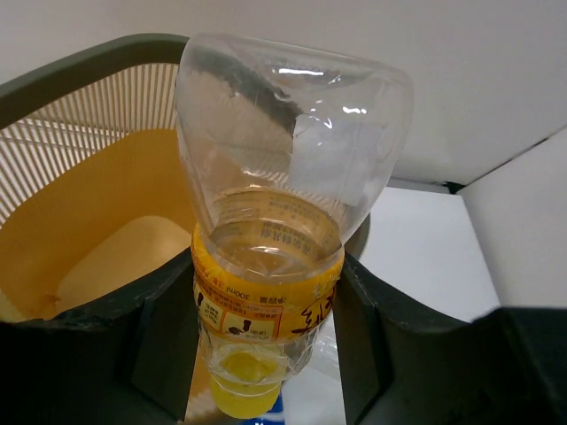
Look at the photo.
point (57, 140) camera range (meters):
0.262
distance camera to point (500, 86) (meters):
0.550
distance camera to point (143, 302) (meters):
0.084
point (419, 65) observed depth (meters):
0.498
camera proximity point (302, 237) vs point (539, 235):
point (302, 237)
